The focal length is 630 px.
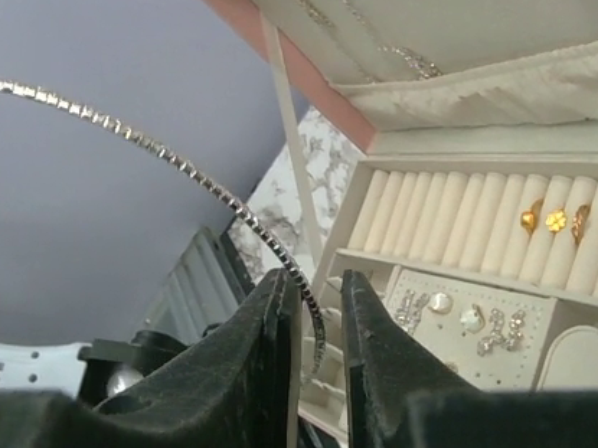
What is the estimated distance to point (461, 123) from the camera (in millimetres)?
341

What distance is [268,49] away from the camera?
376 millimetres

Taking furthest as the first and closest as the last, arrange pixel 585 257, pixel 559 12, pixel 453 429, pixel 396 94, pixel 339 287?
pixel 339 287
pixel 396 94
pixel 585 257
pixel 559 12
pixel 453 429

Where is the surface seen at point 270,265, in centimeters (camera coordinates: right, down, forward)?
(-2.7, 4.1, 62.6)

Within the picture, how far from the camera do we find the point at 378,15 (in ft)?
1.012

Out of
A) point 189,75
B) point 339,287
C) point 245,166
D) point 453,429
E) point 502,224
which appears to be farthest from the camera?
point 245,166

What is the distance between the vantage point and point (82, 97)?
2.187ft

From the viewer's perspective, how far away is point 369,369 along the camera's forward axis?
8.5 cm

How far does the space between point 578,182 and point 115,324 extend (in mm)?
645

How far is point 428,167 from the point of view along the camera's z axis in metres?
0.378

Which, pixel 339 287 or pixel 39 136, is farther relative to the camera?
pixel 39 136

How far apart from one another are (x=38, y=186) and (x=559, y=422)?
731 mm

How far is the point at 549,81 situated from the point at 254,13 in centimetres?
18.2

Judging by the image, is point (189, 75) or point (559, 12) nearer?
point (559, 12)

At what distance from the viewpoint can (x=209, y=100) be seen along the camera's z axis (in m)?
0.706

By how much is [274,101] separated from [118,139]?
0.585 feet

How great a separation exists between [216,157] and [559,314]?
52.9 cm

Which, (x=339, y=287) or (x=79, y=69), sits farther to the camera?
(x=79, y=69)

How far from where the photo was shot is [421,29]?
0.300 metres

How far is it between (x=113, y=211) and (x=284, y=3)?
452 millimetres

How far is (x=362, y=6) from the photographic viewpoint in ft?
1.019

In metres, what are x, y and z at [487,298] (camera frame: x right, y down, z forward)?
(0.094, 0.037, 0.305)

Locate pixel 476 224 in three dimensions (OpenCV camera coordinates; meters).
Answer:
(0.097, 0.000, 0.335)
